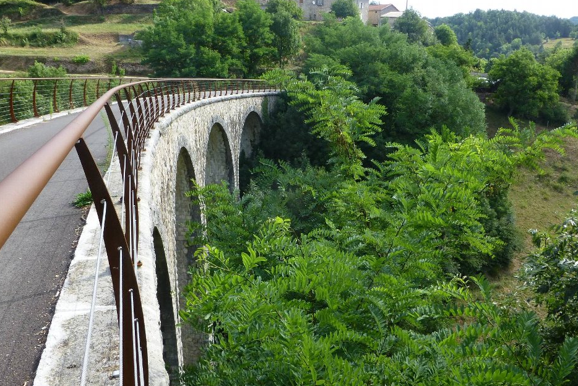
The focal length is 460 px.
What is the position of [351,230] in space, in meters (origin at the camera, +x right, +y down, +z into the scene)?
(1.24, 0.74, 9.11)

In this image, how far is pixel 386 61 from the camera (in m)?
29.3

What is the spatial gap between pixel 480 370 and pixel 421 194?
460cm

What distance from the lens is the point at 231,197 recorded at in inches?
359

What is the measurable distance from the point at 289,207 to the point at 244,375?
10206mm

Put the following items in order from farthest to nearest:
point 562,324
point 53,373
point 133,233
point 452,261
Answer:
1. point 452,261
2. point 562,324
3. point 133,233
4. point 53,373

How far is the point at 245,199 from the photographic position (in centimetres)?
999

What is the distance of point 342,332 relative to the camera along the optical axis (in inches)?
187

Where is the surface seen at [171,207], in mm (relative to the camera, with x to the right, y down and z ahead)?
(-2117, 255, 8139)

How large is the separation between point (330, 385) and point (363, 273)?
109 inches

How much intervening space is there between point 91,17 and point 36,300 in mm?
56518

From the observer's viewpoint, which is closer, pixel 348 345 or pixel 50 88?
pixel 348 345

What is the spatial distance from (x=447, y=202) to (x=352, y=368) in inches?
175

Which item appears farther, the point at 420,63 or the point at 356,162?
the point at 420,63

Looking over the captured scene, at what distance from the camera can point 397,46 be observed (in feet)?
97.3

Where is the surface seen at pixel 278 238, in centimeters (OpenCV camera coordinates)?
(-17, 68, 691)

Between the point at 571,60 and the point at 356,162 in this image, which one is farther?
the point at 571,60

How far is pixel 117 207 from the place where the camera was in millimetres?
4608

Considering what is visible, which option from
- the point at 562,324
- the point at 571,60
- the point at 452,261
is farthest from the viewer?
the point at 571,60

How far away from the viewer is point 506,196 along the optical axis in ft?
71.5

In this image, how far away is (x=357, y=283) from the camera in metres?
5.85

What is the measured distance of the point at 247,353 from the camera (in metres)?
4.58

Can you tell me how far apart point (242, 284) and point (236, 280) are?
0.54ft
